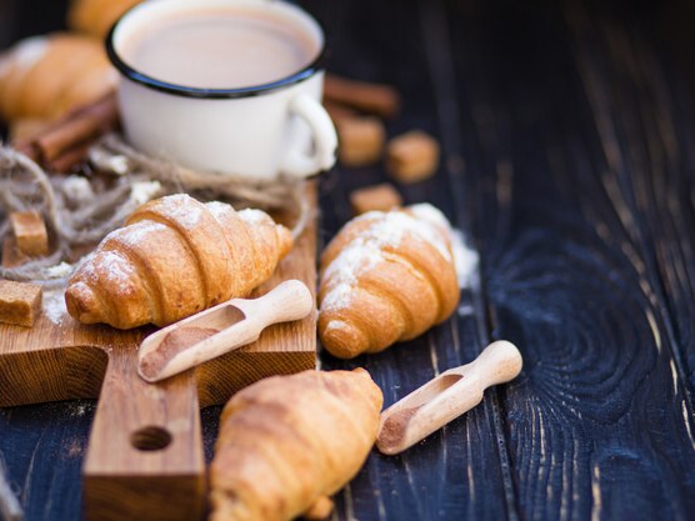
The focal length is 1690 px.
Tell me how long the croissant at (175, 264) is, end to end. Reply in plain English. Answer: The true length of the croissant at (175, 264), not its pixel size, is 77 mm.
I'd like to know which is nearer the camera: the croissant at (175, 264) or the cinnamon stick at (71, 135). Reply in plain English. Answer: For the croissant at (175, 264) versus the cinnamon stick at (71, 135), closer to the camera is the croissant.
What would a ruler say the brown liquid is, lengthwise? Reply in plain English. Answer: In the real world, the longest dimension of the brown liquid is about 72 mm.
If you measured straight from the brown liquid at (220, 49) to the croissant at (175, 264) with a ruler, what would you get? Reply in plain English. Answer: The 3D distance between the brown liquid at (220, 49) and the croissant at (175, 264) comes to 126 mm.
